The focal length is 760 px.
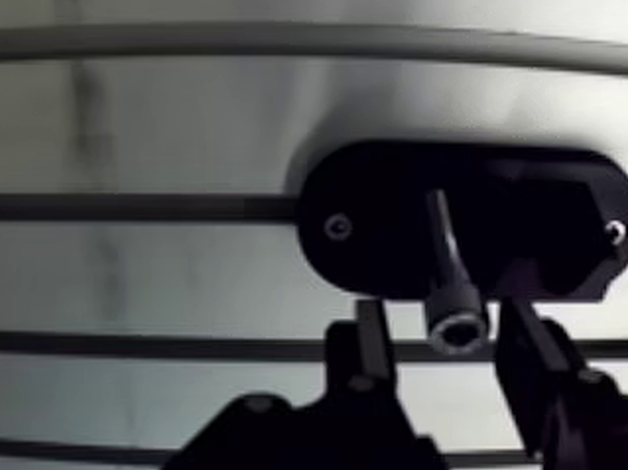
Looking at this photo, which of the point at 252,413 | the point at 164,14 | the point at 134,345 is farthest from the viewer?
the point at 134,345

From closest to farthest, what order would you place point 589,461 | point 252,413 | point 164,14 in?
1. point 589,461
2. point 252,413
3. point 164,14

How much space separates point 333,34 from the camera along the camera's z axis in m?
0.20

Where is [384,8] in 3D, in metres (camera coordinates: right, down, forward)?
(0.019, -0.059, 0.192)

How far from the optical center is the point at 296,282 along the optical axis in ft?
0.75

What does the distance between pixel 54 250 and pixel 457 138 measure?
12.5cm

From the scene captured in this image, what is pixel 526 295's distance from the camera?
0.21 m

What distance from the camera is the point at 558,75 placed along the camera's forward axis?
0.660ft

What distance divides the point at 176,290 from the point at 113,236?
0.084 feet

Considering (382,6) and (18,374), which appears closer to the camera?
(382,6)

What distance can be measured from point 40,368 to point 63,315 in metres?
0.03

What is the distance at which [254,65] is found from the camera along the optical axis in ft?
0.65

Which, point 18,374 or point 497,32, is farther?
point 18,374

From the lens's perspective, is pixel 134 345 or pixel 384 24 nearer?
pixel 384 24

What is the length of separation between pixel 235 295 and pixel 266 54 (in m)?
0.08

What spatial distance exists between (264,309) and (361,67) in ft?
0.27

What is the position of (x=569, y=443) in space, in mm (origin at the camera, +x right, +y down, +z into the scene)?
(43, 35, 120)

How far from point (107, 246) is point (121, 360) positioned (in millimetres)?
43

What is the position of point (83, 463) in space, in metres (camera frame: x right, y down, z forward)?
(-0.086, 0.085, 0.264)

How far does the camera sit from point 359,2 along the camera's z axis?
0.626ft

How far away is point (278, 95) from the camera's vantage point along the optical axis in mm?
203

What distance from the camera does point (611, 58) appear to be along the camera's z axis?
0.20 m

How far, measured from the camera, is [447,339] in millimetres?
174
